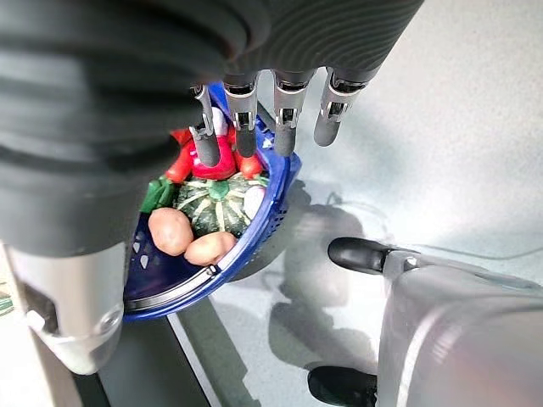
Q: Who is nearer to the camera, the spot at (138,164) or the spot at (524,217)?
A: spot at (138,164)
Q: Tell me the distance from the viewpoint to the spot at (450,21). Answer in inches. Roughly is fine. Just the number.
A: 25
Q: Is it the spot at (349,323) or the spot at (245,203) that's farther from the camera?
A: spot at (349,323)
